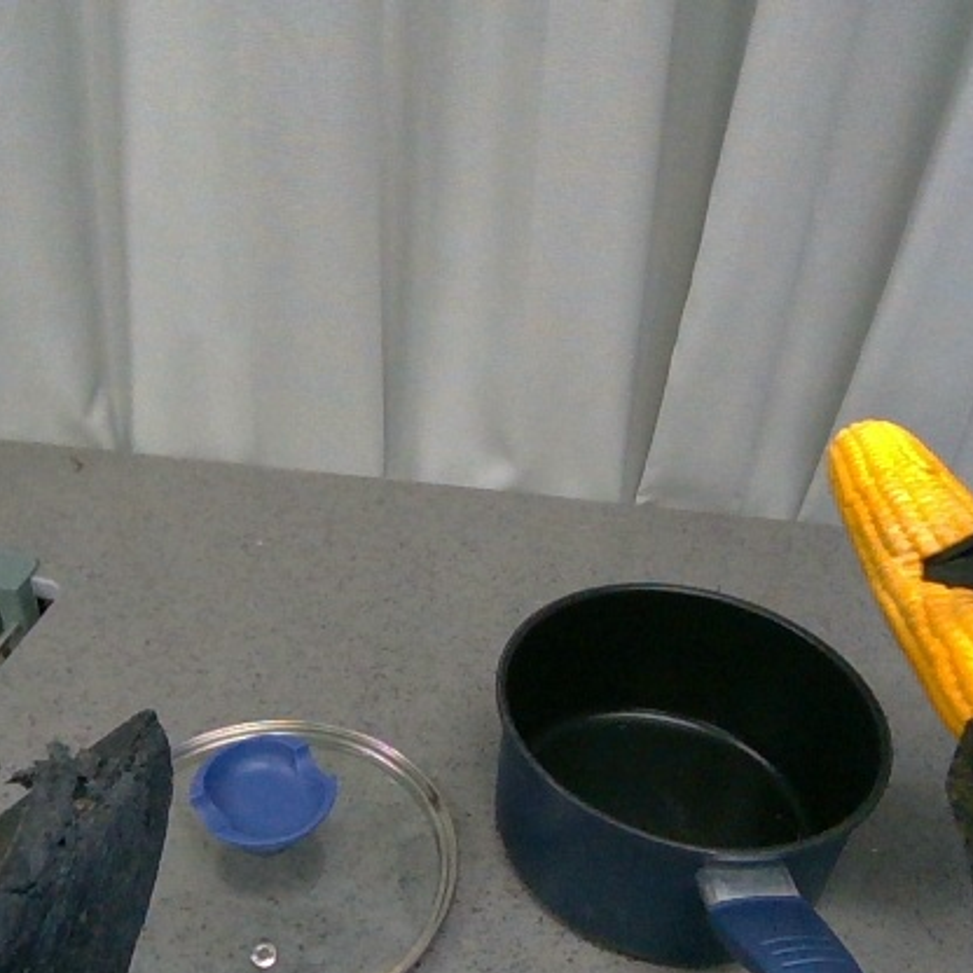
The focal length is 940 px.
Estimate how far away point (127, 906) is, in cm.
8.8
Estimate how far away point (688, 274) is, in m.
0.628
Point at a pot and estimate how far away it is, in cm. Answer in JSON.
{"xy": [693, 754], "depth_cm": 48.6}
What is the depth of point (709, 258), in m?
0.599
